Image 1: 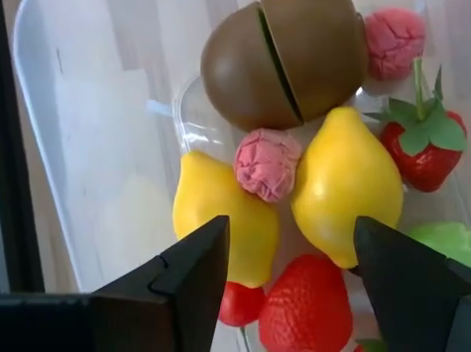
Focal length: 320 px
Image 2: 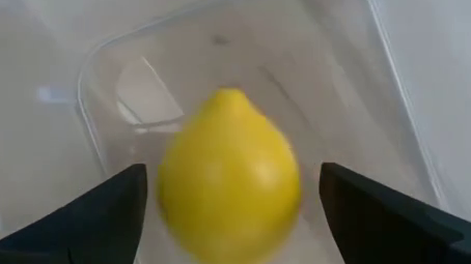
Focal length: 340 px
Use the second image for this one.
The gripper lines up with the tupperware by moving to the right.
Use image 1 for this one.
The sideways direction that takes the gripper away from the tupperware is right.
